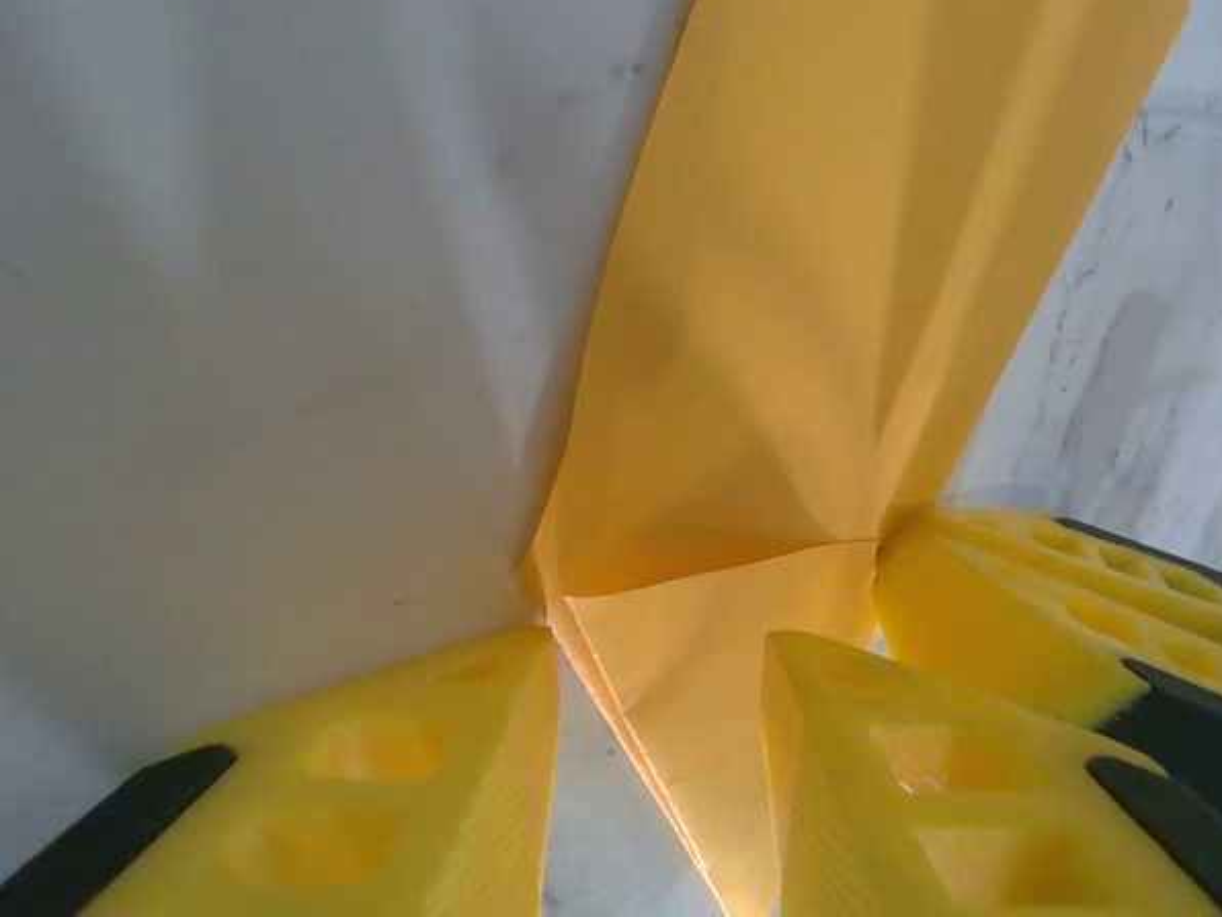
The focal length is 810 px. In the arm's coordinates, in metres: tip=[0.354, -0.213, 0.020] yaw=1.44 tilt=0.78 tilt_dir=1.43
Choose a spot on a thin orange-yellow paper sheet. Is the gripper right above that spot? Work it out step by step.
Thin orange-yellow paper sheet: pixel (894, 111)
Going straight down, the gripper lands at: (613, 633)
Gap right in the image: about 0.047 m
Gap up in the image: about 0.058 m
Image right, in the arm's axes = (cos(yaw), sin(yaw)) = (cos(1.44), sin(1.44)) = (0.130, 0.991)
Image up, in the arm's axes = (-sin(yaw), cos(yaw)) = (-0.991, 0.130)
Move = gap right * image right + gap up * image up = 0.047 * (0.130, 0.991) + 0.058 * (-0.991, 0.130) = (-0.051, 0.054) m
Target = tip + move = (0.354, -0.213) + (-0.051, 0.054) = (0.303, -0.159) m
Distance to move = sqrt((-0.051)^2 + 0.054^2) = 0.074 m
Lined up (within 0.02 m)? 0.074 >= 0.02, so no
